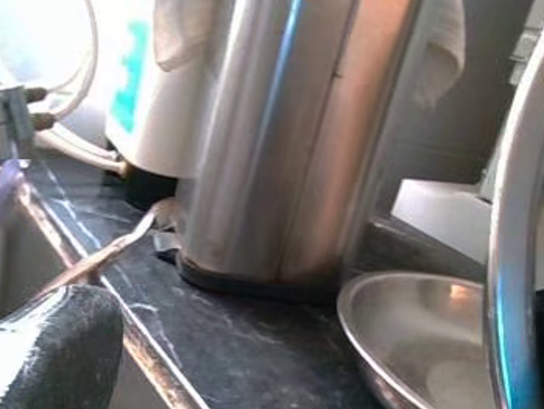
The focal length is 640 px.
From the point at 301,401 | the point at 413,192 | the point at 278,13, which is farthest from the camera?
the point at 413,192

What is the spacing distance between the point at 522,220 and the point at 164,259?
1.012ft

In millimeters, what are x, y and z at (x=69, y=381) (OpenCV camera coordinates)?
(-25, 22, 74)

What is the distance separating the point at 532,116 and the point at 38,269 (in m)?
0.361

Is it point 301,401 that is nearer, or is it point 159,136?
point 301,401

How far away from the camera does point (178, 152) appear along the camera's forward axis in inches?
16.54

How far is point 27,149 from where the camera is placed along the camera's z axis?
1.090 ft

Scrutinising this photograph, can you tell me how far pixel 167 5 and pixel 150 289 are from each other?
171 millimetres

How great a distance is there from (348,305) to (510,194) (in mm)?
224

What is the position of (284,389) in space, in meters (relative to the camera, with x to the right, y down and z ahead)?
(0.006, 0.085, 0.277)

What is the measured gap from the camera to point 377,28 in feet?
1.097

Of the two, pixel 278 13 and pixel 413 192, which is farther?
pixel 413 192

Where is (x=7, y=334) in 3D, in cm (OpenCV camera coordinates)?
(-3.2, 1.6, 7.3)

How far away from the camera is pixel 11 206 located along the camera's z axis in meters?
0.440

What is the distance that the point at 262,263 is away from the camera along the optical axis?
35.5 centimetres

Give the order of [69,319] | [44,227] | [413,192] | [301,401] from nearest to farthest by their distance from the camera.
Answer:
[69,319]
[301,401]
[44,227]
[413,192]

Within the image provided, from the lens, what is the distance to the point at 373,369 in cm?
25.1

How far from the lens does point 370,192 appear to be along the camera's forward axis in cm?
37.2

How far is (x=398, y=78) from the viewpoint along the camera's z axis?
1.168 ft

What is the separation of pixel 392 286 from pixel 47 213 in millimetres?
224

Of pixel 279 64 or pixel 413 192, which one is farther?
pixel 413 192

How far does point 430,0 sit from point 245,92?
11.7cm

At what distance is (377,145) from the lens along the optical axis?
36.5 cm
